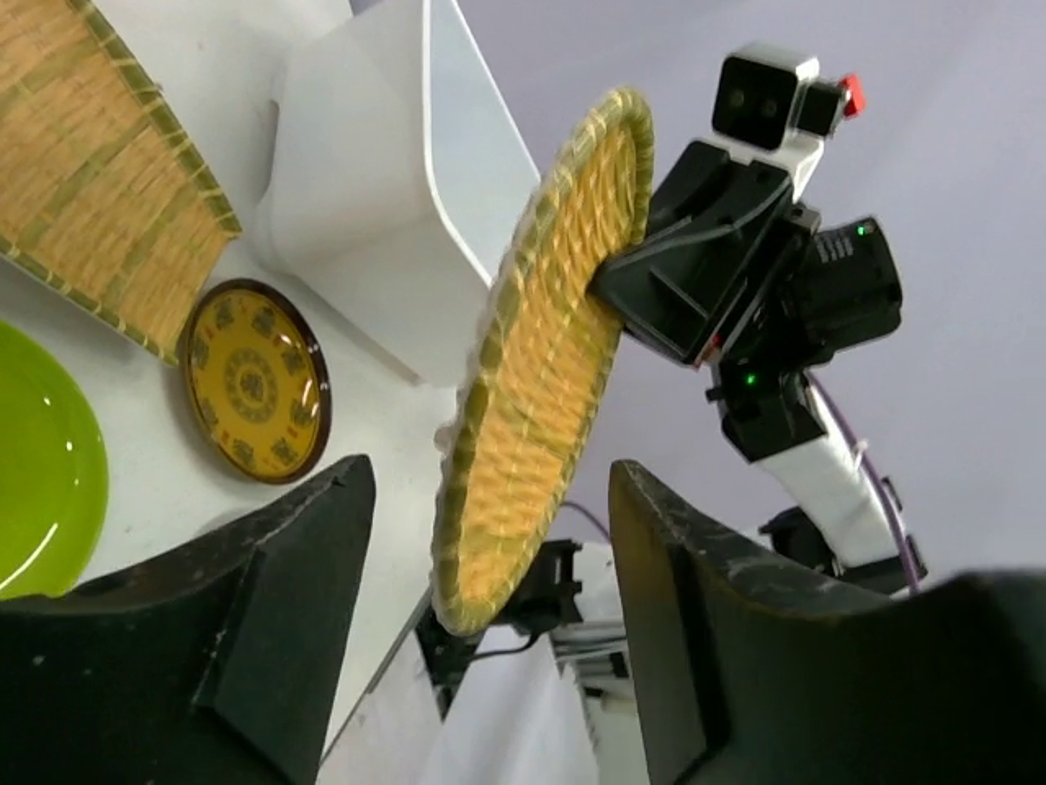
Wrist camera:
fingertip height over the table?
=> about 26.5 centimeters
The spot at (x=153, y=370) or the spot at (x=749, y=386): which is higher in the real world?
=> the spot at (x=749, y=386)
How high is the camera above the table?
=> about 31.7 centimeters
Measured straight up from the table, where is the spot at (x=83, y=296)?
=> about 3.2 centimeters
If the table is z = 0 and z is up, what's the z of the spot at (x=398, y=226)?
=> about 13.1 centimeters
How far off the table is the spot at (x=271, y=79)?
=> about 0.0 centimeters
